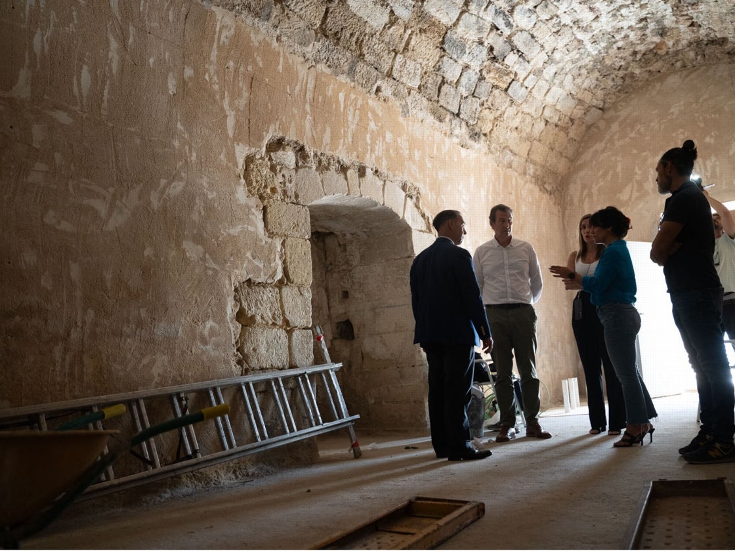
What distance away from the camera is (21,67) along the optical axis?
3011 mm

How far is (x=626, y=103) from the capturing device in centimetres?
831

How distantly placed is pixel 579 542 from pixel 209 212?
8.67 ft

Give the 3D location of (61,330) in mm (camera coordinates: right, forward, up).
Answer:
(-1393, 2981, -249)

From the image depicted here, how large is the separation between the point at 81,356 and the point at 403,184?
3180 mm

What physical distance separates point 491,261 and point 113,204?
2612 millimetres

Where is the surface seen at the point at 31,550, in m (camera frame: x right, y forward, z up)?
(-1.13, 2.20, -0.93)

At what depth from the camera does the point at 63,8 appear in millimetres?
3214

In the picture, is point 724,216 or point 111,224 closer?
point 111,224

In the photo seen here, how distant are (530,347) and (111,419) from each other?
2.75 metres

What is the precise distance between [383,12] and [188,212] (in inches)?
92.7

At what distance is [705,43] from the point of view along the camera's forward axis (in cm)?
732

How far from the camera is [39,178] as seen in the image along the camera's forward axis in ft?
9.85

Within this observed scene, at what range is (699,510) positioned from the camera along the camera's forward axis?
2209 millimetres

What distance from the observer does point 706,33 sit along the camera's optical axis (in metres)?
7.11

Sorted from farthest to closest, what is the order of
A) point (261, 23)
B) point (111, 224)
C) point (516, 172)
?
point (516, 172), point (261, 23), point (111, 224)

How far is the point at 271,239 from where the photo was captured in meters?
4.13

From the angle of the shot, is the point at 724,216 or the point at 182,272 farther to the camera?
the point at 724,216

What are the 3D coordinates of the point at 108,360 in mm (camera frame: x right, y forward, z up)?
(-1243, 3145, -408)

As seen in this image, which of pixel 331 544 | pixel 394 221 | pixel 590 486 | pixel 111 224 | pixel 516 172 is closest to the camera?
pixel 331 544

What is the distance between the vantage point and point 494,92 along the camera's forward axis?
658 cm

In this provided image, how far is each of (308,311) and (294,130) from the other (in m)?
1.23

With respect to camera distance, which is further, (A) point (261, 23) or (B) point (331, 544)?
(A) point (261, 23)
